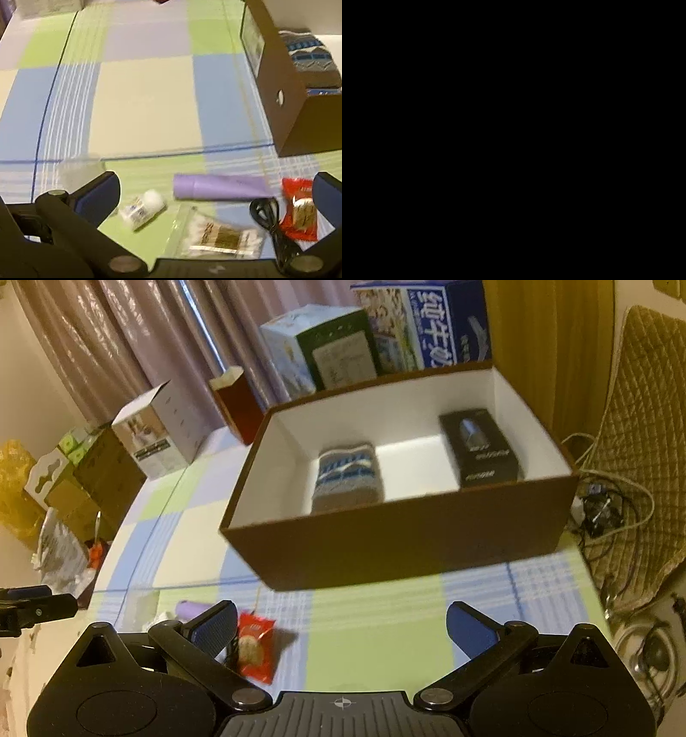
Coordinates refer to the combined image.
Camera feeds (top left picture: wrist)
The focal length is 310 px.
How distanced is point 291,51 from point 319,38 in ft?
0.358

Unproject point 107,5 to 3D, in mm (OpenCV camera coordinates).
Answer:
(-133, -258, 564)

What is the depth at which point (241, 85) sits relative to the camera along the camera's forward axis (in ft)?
1.471

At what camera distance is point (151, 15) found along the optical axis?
54.3cm

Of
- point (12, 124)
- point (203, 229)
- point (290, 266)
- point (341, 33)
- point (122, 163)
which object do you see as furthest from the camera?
point (341, 33)

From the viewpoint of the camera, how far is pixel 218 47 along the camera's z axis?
0.494m

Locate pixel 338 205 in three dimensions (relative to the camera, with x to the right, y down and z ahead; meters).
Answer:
(0.063, 0.027, 0.106)

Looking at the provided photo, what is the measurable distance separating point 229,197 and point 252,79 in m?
0.203

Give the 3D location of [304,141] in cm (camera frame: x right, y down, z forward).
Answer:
(16.0, 0.6, 35.1)

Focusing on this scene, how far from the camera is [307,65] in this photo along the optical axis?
42.8cm

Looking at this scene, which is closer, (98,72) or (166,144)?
(166,144)

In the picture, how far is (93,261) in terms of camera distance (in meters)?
0.068

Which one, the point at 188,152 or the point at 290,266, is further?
the point at 188,152

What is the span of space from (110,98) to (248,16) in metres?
0.240

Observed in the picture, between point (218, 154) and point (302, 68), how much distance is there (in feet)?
0.615

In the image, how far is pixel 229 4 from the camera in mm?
566

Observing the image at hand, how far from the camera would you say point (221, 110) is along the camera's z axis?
1.391ft

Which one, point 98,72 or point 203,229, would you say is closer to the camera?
point 203,229

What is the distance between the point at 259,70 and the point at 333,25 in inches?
8.46

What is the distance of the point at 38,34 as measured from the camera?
1.702 ft

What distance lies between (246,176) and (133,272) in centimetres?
31.4

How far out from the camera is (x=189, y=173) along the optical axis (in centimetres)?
37.3

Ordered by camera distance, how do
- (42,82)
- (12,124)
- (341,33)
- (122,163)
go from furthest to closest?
(341,33), (42,82), (12,124), (122,163)
